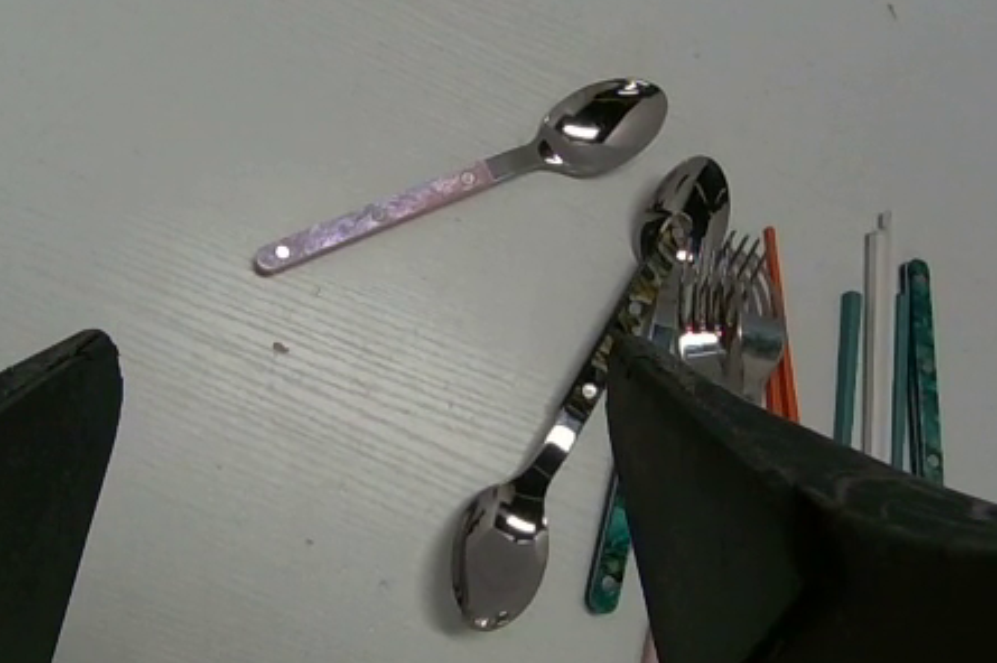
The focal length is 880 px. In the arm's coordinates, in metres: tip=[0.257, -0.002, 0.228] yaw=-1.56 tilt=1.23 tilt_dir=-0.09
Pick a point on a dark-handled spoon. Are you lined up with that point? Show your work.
Dark-handled spoon: pixel (576, 404)
Spot straight below the gripper: (239, 473)
Error right in the image ~ 0.143 m
Error up in the image ~ 0.031 m
Image right, in the arm's axes = (cos(yaw), sin(yaw)) = (cos(-1.56), sin(-1.56)) = (0.011, -1.000)
Image up, in the arm's axes = (-sin(yaw), cos(yaw)) = (1.000, 0.011)
Move = error right * image right + error up * image up = 0.143 * (0.011, -1.000) + 0.031 * (1.000, 0.011) = (0.033, -0.143) m
New position = tip + move = (0.257, -0.002) + (0.033, -0.143) = (0.290, -0.145) m
Length of the move = sqrt(0.033**2 + (-0.143)**2) = 0.147 m
Lined up (within 0.02 m)? 0.147 >= 0.02, so no
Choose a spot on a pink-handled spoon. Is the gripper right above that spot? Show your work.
Pink-handled spoon: pixel (453, 180)
Spot straight below the gripper: (239, 473)
Error right in the image ~ 0.089 m
Error up in the image ~ 0.132 m
Image right, in the arm's axes = (cos(yaw), sin(yaw)) = (cos(-1.56), sin(-1.56)) = (0.011, -1.000)
Image up, in the arm's axes = (-sin(yaw), cos(yaw)) = (1.000, 0.011)
Move = error right * image right + error up * image up = 0.089 * (0.011, -1.000) + 0.132 * (1.000, 0.011) = (0.133, -0.088) m
New position = tip + move = (0.257, -0.002) + (0.133, -0.088) = (0.390, -0.090) m
Length of the move = sqrt(0.133**2 + (-0.088)**2) = 0.159 m
Lined up (within 0.02 m)? 0.159 >= 0.02, so no
